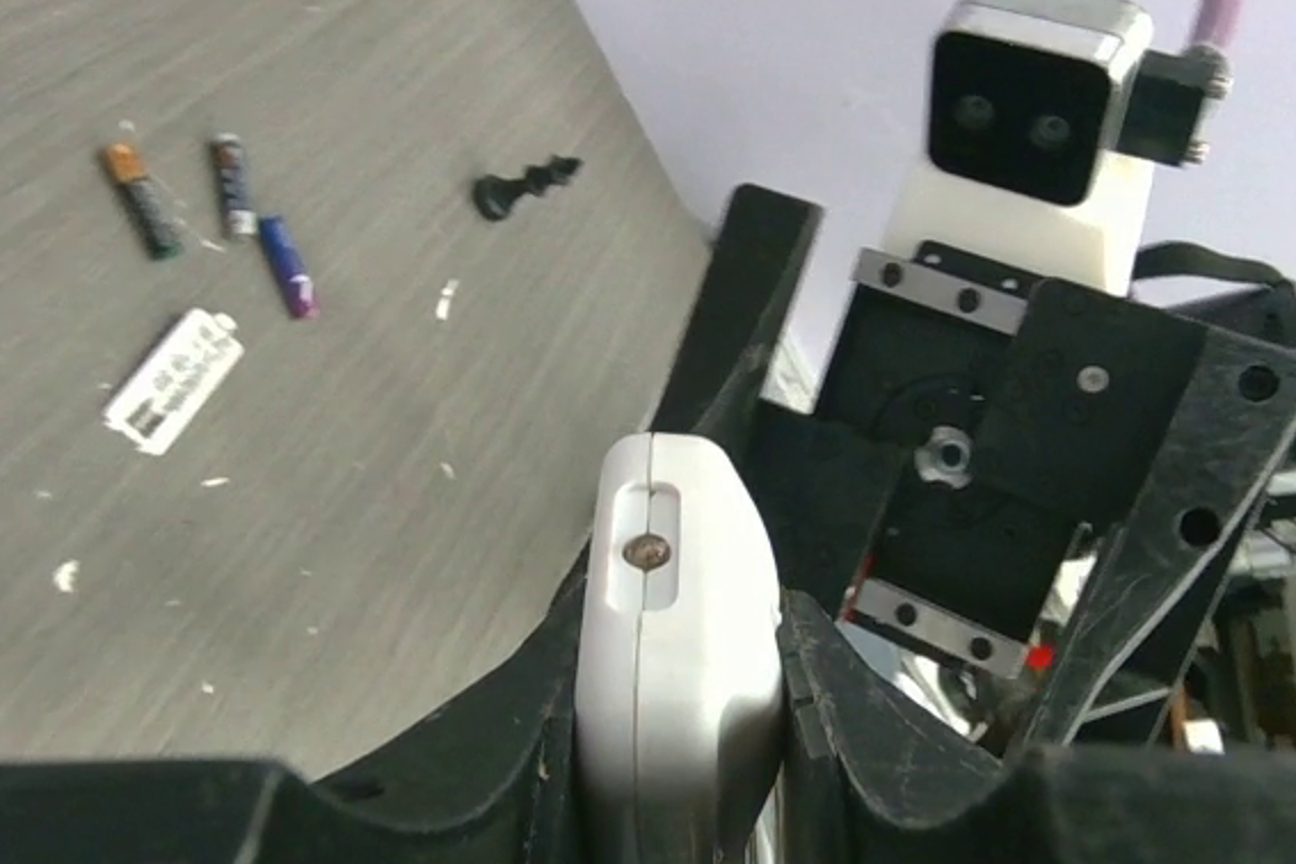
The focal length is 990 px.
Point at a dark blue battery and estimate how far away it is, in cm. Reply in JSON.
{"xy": [282, 257], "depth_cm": 41.0}
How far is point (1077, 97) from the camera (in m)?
0.209
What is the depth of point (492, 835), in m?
0.062
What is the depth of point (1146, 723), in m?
0.217
